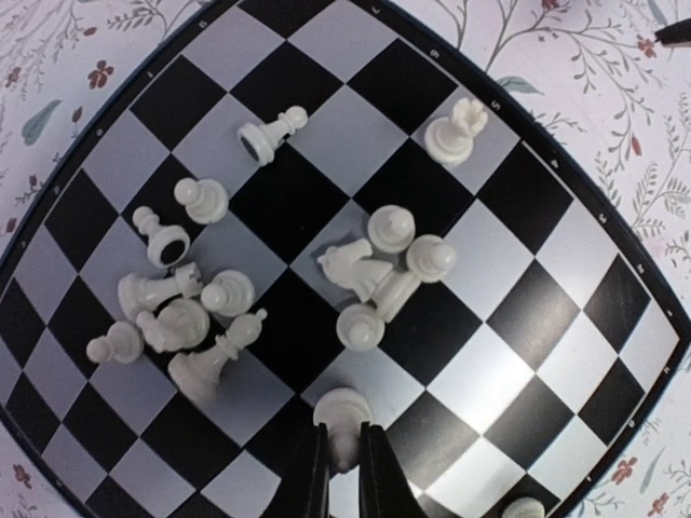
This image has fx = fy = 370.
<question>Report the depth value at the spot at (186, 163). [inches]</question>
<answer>5.0 in</answer>
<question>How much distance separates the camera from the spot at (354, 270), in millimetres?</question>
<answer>116 mm</answer>
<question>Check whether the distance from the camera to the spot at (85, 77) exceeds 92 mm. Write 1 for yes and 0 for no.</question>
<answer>1</answer>
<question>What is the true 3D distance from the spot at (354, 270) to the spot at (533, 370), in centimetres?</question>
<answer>8.0 cm</answer>
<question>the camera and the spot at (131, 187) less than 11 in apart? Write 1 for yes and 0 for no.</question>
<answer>1</answer>
